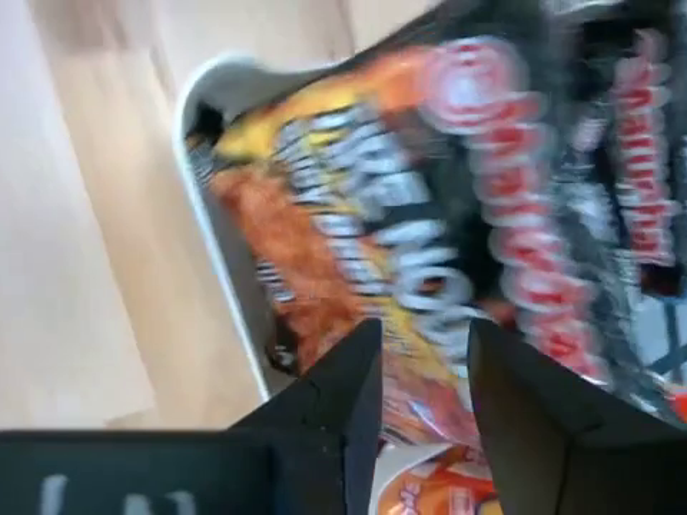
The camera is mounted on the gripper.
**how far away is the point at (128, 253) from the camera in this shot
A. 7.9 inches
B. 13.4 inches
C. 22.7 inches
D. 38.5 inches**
A.

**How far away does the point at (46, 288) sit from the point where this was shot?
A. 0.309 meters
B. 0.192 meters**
B.

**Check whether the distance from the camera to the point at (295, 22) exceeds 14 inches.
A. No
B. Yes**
A.

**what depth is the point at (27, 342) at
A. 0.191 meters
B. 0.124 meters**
A.

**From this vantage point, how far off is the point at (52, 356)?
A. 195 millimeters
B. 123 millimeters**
A.

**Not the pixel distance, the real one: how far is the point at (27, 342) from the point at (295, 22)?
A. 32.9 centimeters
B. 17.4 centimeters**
B.

